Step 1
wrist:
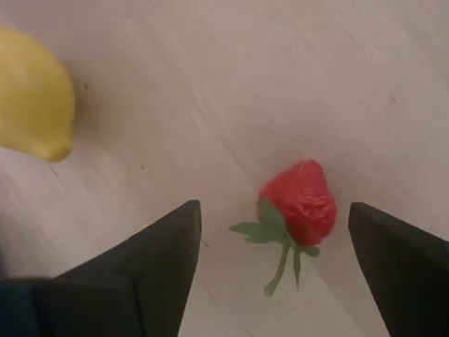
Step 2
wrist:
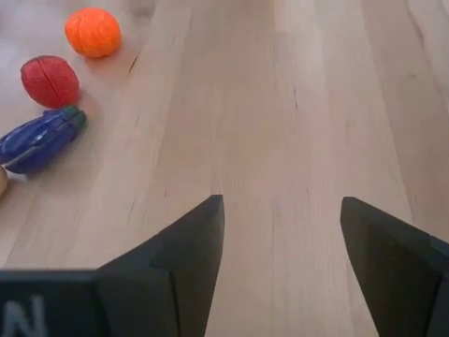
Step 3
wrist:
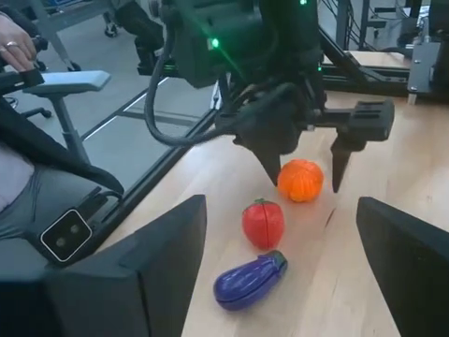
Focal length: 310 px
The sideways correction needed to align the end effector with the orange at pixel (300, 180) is 4.3 cm to the right.
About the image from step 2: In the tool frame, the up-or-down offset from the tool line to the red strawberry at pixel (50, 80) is 3.4 cm up.
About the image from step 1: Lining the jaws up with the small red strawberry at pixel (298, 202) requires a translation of 0.6 cm to the right and 0.5 cm up.
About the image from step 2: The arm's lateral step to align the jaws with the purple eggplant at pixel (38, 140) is 17.8 cm to the left.
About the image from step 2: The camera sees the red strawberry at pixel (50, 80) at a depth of 26.3 cm.
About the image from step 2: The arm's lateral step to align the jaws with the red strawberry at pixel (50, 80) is 18.7 cm to the left.
